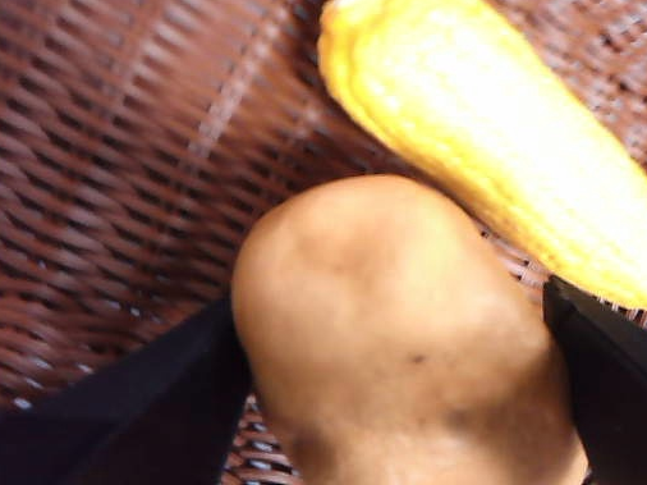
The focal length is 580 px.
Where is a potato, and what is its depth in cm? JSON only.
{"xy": [408, 366], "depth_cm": 9.8}
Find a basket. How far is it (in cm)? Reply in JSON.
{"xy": [160, 106], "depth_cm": 15.1}
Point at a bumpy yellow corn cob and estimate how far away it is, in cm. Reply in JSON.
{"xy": [430, 69], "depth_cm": 12.8}
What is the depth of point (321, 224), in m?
0.11
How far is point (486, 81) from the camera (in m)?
0.13
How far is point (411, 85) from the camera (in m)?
0.13
